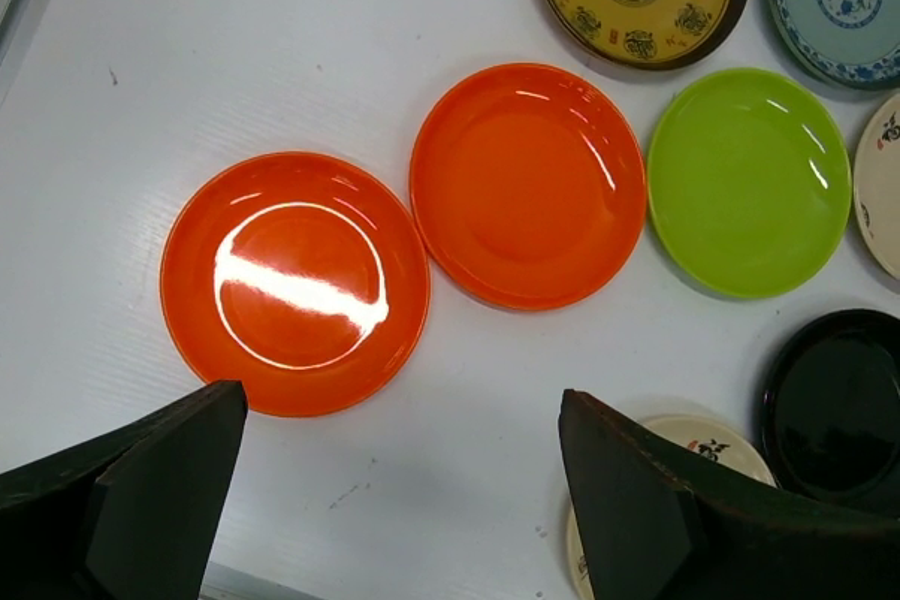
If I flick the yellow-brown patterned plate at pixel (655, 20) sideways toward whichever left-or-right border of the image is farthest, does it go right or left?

Left

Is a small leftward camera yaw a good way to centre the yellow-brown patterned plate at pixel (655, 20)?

No

